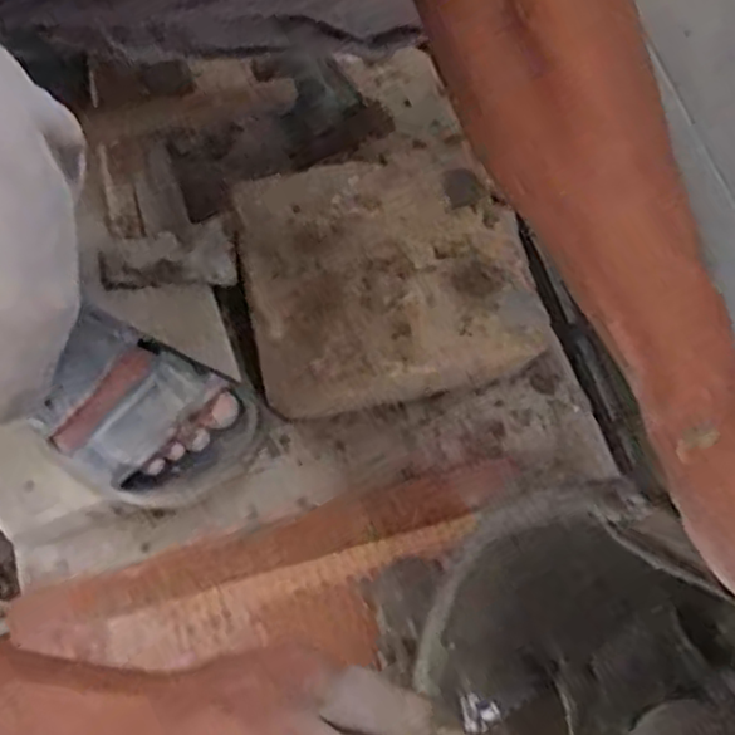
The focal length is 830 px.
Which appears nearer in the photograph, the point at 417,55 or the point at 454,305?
the point at 454,305

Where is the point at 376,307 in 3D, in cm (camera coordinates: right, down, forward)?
(0.5, -5.0, 65.2)

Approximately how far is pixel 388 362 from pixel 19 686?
0.400 metres

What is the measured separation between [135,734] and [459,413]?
17.92 inches

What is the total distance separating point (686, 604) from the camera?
47.3 cm

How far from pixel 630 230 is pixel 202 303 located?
0.412 m

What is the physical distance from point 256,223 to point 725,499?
48.1 cm

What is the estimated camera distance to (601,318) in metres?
0.316

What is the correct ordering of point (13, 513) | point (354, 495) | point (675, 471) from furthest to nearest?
point (354, 495)
point (13, 513)
point (675, 471)

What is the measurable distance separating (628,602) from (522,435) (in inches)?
9.06

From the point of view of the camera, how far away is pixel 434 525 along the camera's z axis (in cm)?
63.2

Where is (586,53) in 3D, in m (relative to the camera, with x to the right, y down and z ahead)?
(0.079, -0.116, 0.300)

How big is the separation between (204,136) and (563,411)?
412mm

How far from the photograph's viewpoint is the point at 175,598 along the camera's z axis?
61.4 cm

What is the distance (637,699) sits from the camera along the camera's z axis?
463 millimetres

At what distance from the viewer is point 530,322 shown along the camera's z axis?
0.644 m

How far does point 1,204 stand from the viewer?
0.654 feet

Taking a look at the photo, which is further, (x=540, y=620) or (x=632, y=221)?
(x=540, y=620)

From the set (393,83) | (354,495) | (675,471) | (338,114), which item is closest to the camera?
(675,471)

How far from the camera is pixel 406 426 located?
69.4 centimetres

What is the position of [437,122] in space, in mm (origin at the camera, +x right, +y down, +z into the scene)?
(68, -245, 805)

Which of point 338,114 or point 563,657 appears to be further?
point 338,114

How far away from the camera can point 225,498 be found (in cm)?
67.1
